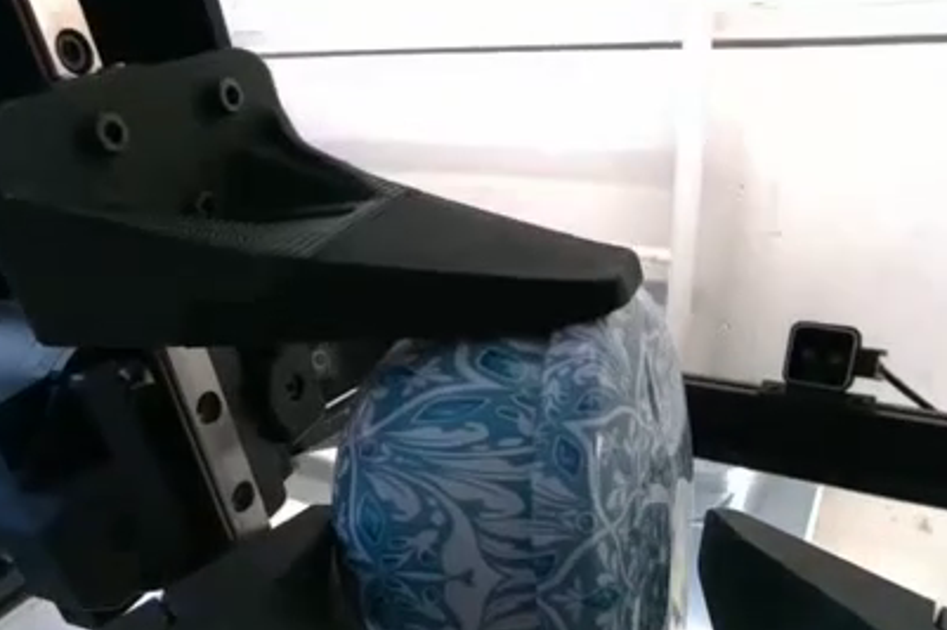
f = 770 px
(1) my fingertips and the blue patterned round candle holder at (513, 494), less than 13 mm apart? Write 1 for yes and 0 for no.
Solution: 0
